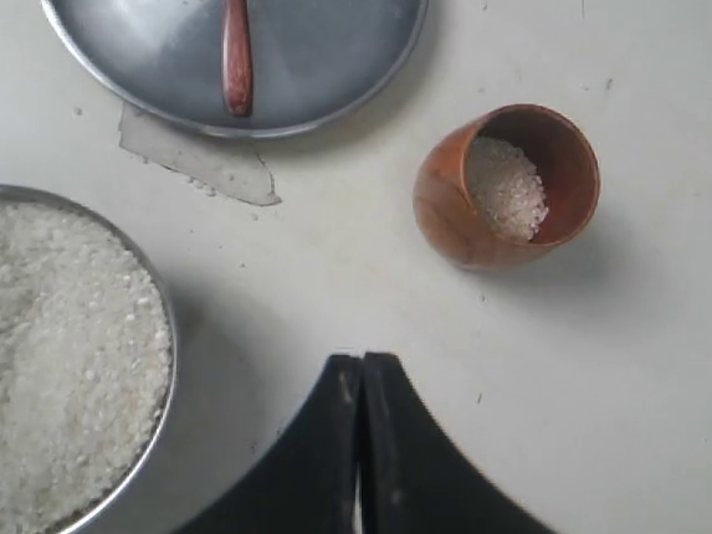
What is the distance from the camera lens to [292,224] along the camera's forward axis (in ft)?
1.041

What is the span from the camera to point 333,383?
10.2cm

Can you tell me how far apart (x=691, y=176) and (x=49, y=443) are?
0.363 m

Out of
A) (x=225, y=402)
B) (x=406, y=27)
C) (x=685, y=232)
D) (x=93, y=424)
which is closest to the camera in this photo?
(x=93, y=424)

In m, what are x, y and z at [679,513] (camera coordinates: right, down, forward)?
(0.175, 0.133, 0.339)

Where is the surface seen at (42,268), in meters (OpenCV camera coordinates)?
(-0.124, 0.000, 0.247)

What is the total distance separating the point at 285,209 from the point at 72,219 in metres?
0.105

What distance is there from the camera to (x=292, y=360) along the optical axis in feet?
1.016

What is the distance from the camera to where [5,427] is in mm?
239

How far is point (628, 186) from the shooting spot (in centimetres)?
35.8

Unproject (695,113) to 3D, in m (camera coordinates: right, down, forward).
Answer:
(0.209, -0.095, 0.372)

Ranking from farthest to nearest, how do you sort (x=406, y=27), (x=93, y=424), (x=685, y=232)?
(x=685, y=232)
(x=406, y=27)
(x=93, y=424)

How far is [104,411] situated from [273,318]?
94 millimetres

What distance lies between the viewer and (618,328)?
0.346 meters

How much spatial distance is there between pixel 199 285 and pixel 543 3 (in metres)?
0.259

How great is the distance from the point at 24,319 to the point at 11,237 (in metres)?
0.034

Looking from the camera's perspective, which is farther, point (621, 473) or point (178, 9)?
point (621, 473)

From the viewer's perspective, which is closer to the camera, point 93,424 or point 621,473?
point 93,424

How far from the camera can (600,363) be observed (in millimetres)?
342

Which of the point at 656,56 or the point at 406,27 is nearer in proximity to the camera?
the point at 406,27

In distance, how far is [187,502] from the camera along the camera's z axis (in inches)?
11.54

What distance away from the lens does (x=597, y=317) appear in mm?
345

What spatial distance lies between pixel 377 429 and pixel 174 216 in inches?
9.48
